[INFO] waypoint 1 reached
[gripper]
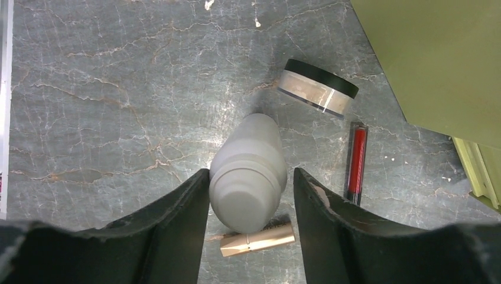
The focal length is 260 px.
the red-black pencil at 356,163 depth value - 24.6 cm
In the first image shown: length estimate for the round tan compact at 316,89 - 5.7 cm
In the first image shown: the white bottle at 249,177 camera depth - 10.9 cm
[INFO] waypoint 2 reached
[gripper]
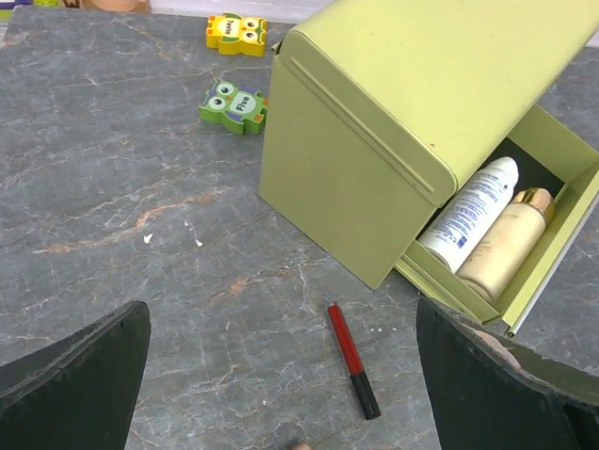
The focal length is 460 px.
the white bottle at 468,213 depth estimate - 41.1 cm
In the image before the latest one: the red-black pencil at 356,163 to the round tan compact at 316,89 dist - 10.0 cm
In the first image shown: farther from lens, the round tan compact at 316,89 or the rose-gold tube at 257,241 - the rose-gold tube
